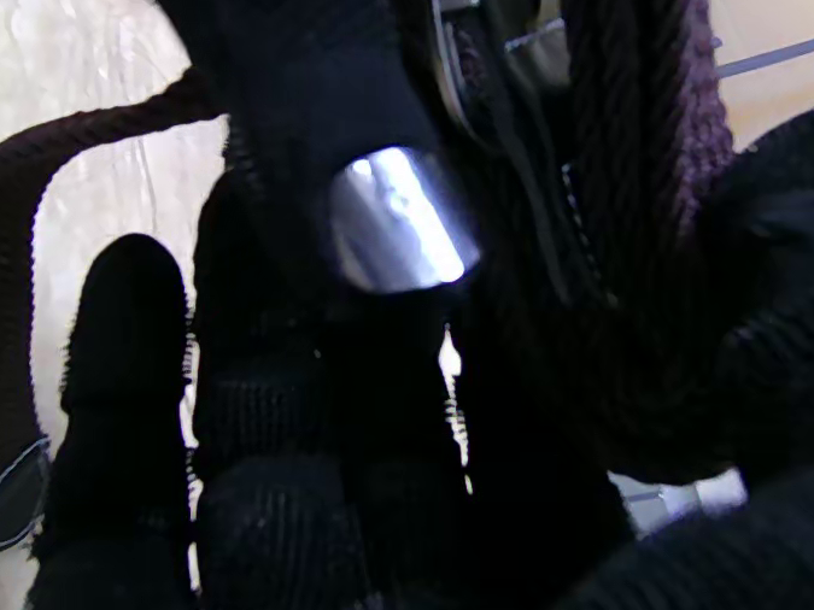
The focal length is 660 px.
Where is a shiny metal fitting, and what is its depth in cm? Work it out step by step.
Location: (405, 245)
Edges: (382, 150), (417, 290)
Apparent span = √((417 − 382)² + (290 − 150)²) = 144 px
Actual span ≈ 1.4 cm
Distance = focal length × actual span / apparent span = 660 × 1.4 / 144 = 6.4 cm
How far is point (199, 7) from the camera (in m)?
0.070
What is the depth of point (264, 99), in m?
0.067
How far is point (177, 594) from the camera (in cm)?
8.2
